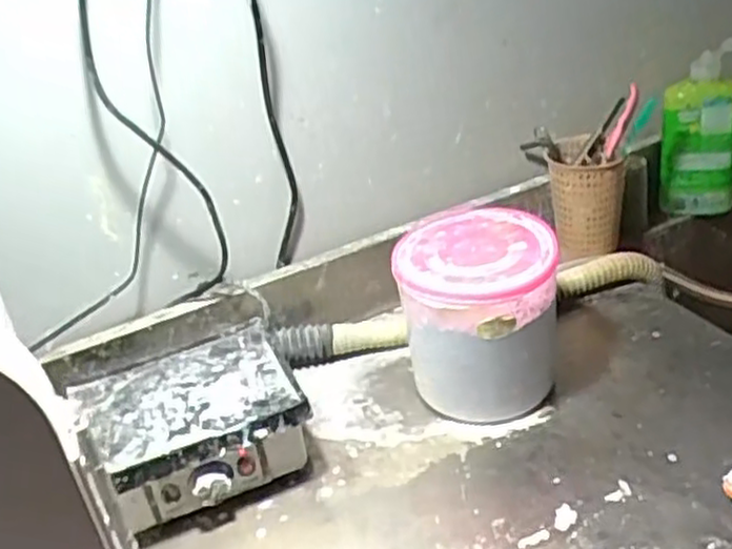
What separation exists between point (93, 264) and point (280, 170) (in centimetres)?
22.3

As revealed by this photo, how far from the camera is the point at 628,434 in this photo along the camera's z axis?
73.5cm

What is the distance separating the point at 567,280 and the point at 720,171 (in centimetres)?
27.8

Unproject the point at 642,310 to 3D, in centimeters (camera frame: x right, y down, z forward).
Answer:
(31.4, 4.1, 88.5)

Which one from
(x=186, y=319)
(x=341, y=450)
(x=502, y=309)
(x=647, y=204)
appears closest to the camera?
(x=502, y=309)

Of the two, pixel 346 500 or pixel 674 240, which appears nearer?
pixel 346 500

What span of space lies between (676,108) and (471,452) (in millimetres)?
524

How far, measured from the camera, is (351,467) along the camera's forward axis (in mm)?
756

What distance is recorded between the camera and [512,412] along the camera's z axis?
0.771m

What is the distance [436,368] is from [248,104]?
32.4 cm

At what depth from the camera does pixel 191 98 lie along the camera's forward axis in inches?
31.10

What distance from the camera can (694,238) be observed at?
3.443ft

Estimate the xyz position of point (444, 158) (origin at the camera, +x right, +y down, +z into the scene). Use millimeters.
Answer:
(98, -145, 980)

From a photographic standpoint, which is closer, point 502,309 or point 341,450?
point 502,309

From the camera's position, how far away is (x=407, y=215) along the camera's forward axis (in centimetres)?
102.5

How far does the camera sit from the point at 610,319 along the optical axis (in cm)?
87.6

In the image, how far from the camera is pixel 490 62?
0.944 metres

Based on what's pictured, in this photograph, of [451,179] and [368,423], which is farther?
[451,179]

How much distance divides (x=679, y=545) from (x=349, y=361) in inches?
15.49

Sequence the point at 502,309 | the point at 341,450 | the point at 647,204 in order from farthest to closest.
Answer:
the point at 647,204, the point at 341,450, the point at 502,309

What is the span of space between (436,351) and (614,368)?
0.669 feet

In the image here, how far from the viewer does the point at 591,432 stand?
747mm

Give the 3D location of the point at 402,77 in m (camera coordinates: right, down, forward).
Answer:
(0.041, -0.225, 0.894)
